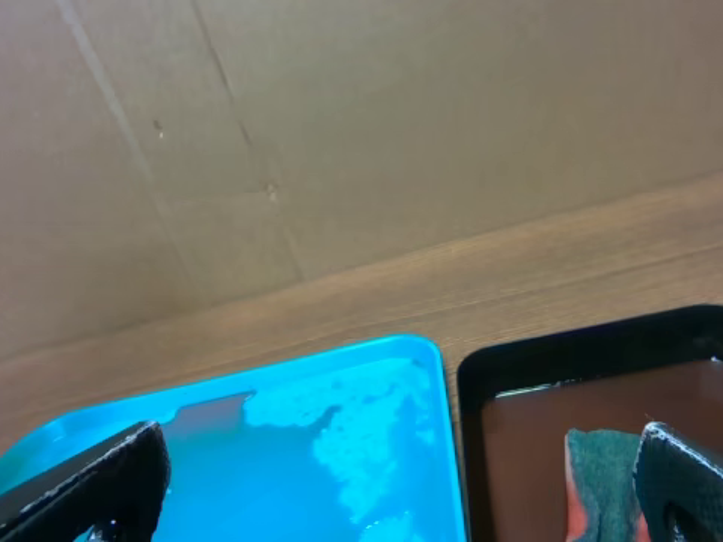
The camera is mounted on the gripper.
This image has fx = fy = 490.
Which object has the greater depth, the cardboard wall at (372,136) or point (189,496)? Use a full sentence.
Of the cardboard wall at (372,136) and point (189,496), the one farther from the camera is the cardboard wall at (372,136).

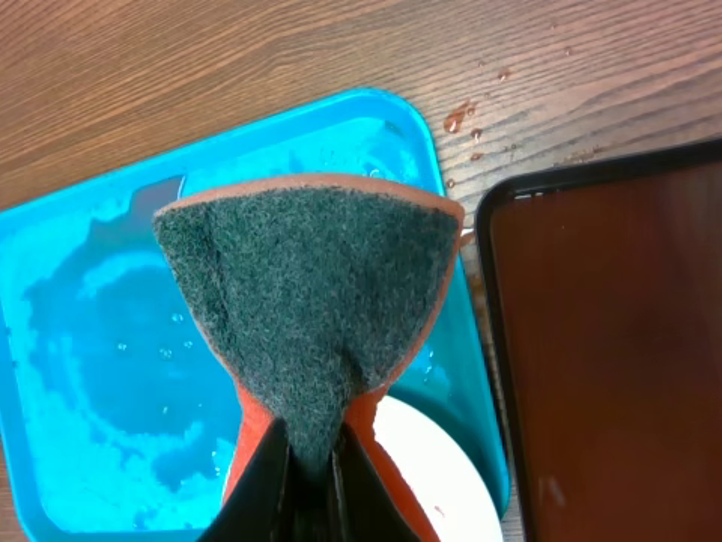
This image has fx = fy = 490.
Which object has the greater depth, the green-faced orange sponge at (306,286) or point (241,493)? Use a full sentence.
Of the green-faced orange sponge at (306,286) and point (241,493), the one farther from the camera is the green-faced orange sponge at (306,286).

